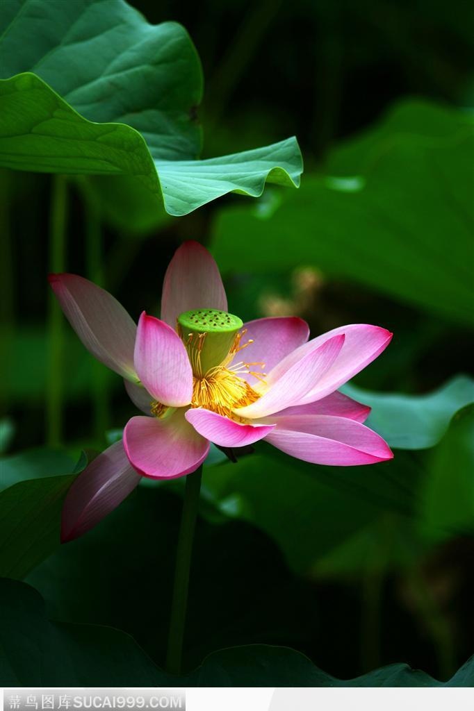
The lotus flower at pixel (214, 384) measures 165 millimeters across.
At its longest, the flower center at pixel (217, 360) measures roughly 69 millimeters.
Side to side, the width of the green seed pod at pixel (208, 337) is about 40 millimeters.
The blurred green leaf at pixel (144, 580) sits 846 millimeters from the camera.
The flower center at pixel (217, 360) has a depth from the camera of 742 millimeters.
